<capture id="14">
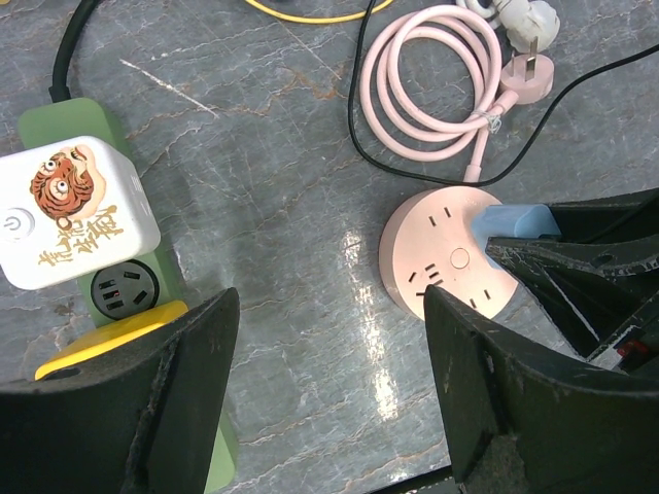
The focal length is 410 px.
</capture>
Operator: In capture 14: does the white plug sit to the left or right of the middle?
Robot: right
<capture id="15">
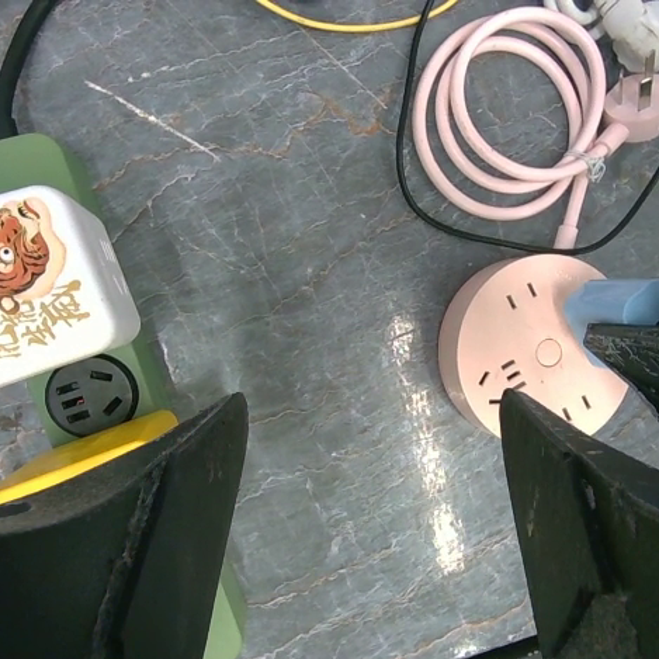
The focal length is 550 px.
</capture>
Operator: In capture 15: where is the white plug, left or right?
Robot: right
